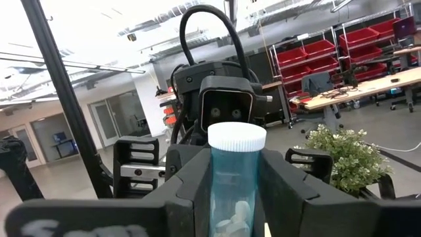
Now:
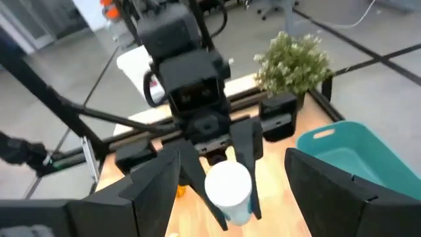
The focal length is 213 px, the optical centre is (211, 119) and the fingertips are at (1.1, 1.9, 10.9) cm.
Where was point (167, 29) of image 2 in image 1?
[200, 67]
